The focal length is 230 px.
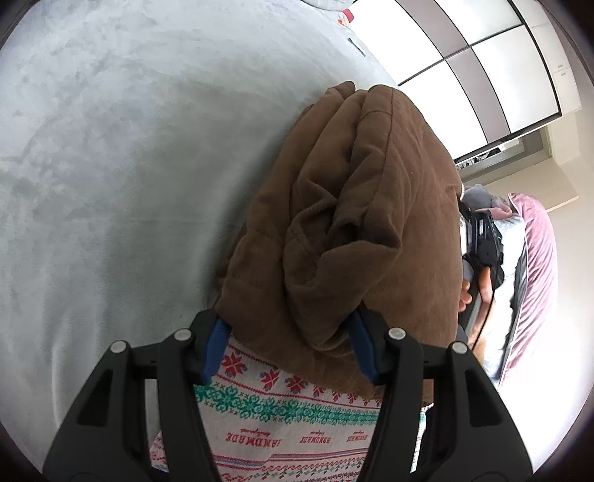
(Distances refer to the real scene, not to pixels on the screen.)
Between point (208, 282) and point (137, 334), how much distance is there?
5.4cm

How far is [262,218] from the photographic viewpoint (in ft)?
0.43

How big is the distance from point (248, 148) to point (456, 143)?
2197mm

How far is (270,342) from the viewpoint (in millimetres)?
106

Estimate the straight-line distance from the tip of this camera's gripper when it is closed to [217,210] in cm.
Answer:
6.9

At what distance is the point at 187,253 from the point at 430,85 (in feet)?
6.91

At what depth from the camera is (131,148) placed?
11.0cm

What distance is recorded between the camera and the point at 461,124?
4.560 feet

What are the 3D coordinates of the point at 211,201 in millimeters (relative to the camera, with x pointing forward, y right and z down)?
(141, -50, -21)

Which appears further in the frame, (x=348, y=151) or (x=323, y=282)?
(x=348, y=151)

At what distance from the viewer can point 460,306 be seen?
0.24 metres

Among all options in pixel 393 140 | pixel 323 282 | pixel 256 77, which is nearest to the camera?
pixel 323 282

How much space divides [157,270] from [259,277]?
58 millimetres

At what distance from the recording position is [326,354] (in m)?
0.11

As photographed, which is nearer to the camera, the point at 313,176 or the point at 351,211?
the point at 351,211

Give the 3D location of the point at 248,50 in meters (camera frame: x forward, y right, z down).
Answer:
(0.205, -0.048, -0.222)

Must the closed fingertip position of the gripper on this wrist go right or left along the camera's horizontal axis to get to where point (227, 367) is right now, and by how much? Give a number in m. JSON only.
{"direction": "left", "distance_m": 0.036}

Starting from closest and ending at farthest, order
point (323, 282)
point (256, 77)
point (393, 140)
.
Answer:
point (323, 282)
point (393, 140)
point (256, 77)

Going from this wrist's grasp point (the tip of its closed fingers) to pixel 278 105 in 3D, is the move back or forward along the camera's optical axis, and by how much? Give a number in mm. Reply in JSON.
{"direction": "forward", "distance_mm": 82}

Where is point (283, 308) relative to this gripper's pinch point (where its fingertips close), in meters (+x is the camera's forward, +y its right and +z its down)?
(-0.020, -0.002, 0.003)

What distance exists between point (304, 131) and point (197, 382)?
17.8cm

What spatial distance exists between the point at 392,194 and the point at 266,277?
7.7cm

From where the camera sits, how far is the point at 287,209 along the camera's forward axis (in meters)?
0.14

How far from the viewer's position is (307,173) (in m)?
0.13

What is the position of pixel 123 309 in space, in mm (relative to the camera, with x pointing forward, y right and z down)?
(91, -86, 39)

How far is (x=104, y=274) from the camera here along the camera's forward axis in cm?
8.9

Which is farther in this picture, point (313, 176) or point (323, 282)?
point (313, 176)
